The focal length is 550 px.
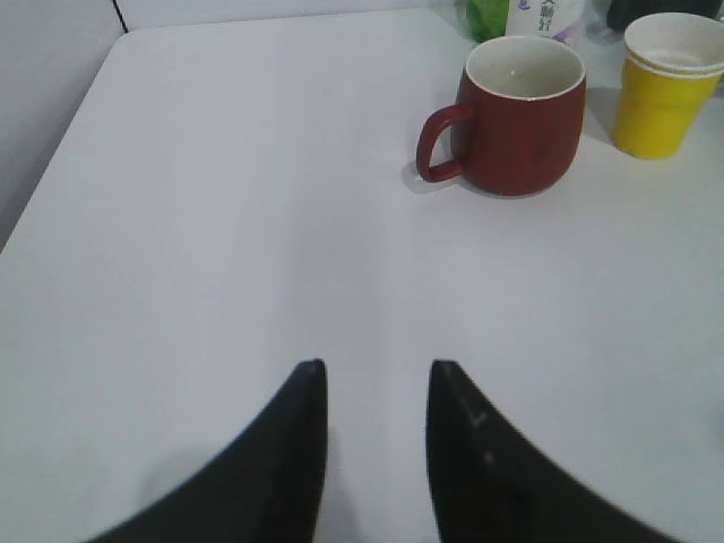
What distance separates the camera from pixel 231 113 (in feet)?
1.613

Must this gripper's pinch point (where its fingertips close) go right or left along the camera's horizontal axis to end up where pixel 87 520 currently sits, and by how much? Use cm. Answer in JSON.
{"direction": "left", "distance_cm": 13.4}

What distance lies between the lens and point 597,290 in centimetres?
33.8

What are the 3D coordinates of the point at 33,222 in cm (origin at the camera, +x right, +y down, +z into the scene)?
(-24.1, -2.3, 41.2)

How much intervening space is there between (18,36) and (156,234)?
0.229 meters

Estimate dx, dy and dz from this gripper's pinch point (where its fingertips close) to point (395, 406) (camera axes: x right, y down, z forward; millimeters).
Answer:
(16, 50, 177)

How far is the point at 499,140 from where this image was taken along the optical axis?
0.365 m

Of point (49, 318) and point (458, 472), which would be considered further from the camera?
point (49, 318)

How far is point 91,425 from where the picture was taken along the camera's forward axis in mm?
303

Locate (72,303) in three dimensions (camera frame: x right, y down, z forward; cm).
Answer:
(-18.5, 3.2, 35.9)

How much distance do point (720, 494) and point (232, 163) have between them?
0.375 metres

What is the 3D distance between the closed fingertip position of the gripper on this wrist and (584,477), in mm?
194

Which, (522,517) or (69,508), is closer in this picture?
(522,517)

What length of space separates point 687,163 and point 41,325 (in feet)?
1.483

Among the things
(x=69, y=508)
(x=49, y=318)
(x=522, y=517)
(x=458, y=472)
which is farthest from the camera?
(x=49, y=318)

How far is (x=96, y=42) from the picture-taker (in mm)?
566

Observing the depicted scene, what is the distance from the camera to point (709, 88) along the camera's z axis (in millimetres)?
360

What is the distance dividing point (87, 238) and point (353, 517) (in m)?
0.270

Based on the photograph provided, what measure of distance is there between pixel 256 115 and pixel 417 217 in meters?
0.189

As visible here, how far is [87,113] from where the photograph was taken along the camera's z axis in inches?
19.80

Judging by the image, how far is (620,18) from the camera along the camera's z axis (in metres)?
0.494

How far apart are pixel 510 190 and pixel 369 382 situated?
0.569 feet

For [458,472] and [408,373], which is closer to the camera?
[458,472]

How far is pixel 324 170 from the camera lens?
1.419 feet

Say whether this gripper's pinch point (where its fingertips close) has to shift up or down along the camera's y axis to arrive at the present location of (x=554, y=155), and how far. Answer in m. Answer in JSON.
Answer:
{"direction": "up", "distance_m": 0.096}

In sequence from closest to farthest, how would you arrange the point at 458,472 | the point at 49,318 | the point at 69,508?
the point at 458,472, the point at 69,508, the point at 49,318

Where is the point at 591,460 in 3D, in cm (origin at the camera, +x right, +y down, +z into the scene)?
(11.1, 10.1, 27.2)
